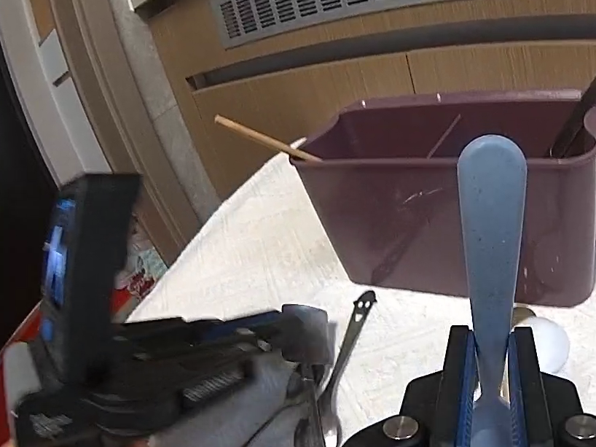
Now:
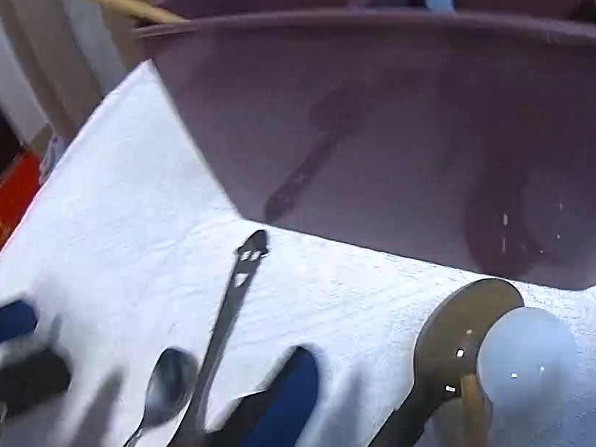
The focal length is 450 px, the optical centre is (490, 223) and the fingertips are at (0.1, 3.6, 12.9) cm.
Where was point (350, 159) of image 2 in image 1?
[426, 243]
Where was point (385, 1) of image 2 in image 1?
[442, 148]
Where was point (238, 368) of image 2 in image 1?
[359, 366]
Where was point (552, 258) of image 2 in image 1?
[552, 290]
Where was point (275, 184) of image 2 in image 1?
[378, 261]
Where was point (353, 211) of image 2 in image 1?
[430, 274]
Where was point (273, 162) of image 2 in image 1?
[377, 247]
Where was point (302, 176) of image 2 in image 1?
[396, 255]
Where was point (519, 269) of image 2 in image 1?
[535, 299]
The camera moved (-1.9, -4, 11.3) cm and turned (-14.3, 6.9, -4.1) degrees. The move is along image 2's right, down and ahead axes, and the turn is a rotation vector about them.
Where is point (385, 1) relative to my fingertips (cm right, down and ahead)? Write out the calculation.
Same point in image 1: (442, 148)
Lens distortion: too large to triangulate
Depth ~ 13.8 cm
Right of the camera ~ -3.6 cm
Down from the camera ~ -7.6 cm
Offset = (right, down, depth) - fingertips = (-3.6, -7.6, 13.8) - (0.1, 3.6, 12.9) = (-3.7, -11.2, 0.9) cm
Would closing now pinch that exact spot? no
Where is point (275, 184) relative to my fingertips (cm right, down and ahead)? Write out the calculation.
Same point in image 1: (378, 261)
Lens distortion: too large to triangulate
Depth ~ 16.1 cm
Right of the camera ~ -8.4 cm
Down from the camera ~ -1.5 cm
Offset = (right, down, depth) - fingertips = (-8.4, -1.5, 16.1) - (0.1, 3.6, 12.9) = (-8.5, -5.1, 3.2) cm
Would closing now pinch that exact spot? no
